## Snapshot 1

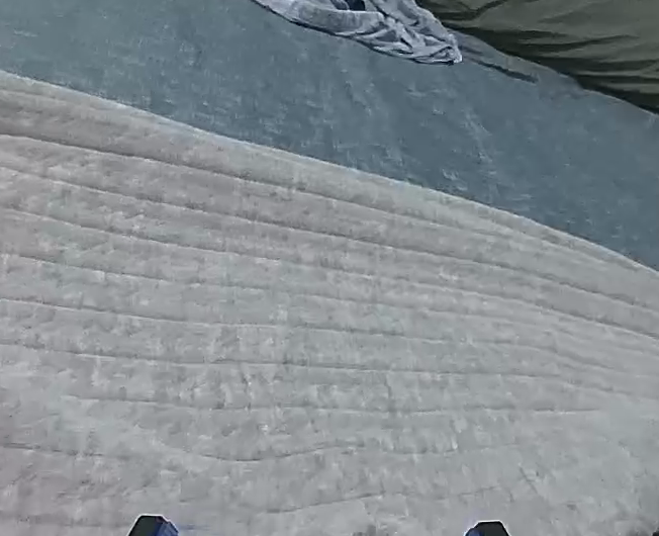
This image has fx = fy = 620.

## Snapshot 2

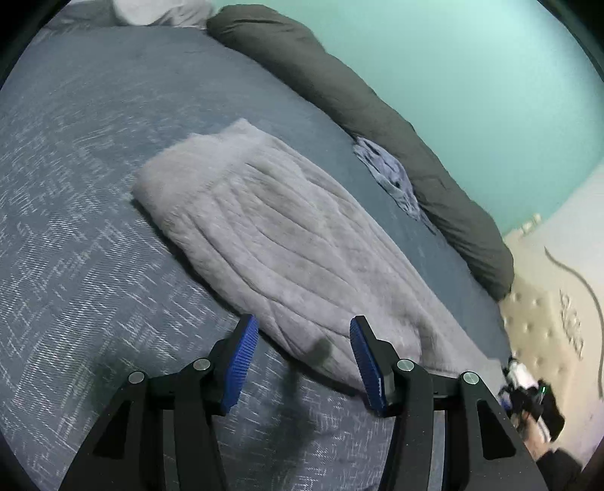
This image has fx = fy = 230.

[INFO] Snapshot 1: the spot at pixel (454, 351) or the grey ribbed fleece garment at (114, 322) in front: grey ribbed fleece garment at (114, 322)
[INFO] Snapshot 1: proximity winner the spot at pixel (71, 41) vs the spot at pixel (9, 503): spot at pixel (9, 503)
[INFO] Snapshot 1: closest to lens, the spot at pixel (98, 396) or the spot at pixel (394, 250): spot at pixel (98, 396)
